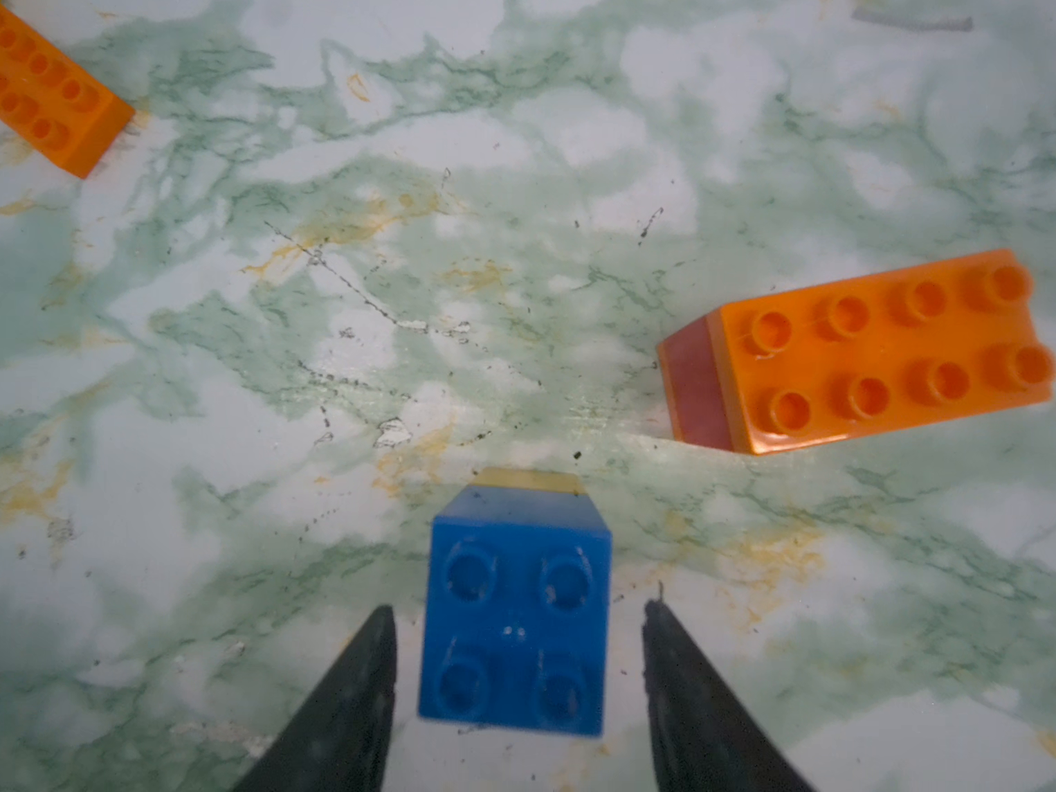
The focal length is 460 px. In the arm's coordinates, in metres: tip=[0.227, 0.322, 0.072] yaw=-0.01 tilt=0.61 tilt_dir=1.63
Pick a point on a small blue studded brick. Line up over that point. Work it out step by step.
Small blue studded brick: pixel (515, 593)
Where the gripper would land: (530, 636)
Offset right in the picture: about -0.003 m
Offset up in the picture: about 0.013 m
Picture right, in the arm's axes = (cos(yaw), sin(yaw)) = (cos(-0.01), sin(-0.01)) = (1.000, -0.010)
Picture up, in the arm's axes = (-sin(yaw), cos(yaw)) = (0.010, 1.000)
Move = offset right * picture right + offset up * picture up = -0.003 * (1.000, -0.010) + 0.013 * (0.010, 1.000) = (-0.003, 0.013) m
Target = tip + move = (0.227, 0.322) + (-0.003, 0.013) = (0.224, 0.335) m
Length of the move = sqrt((-0.003)^2 + 0.013^2) = 0.013 m
Lined up already (within 0.02 m)? 0.013 < 0.02, so yes
